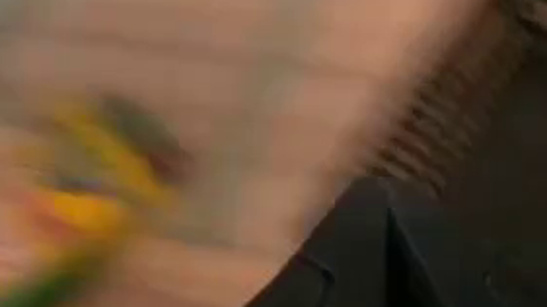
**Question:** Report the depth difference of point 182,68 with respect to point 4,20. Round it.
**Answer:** -0.06 m

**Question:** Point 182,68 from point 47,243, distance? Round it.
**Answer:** 0.11 m

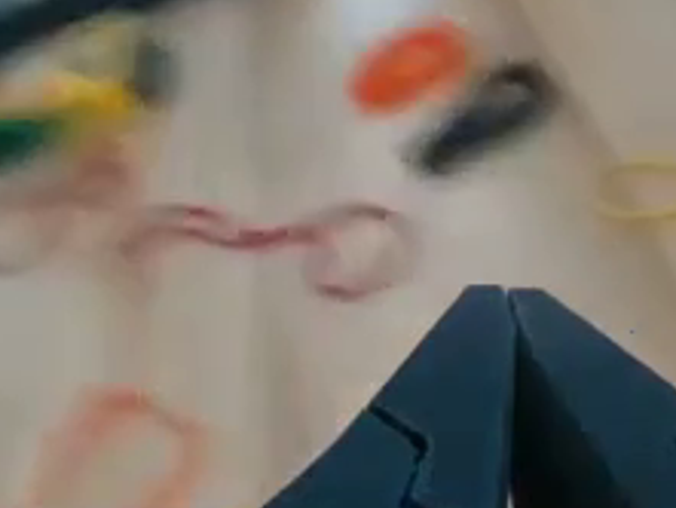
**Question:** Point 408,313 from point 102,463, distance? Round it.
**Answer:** 0.11 m

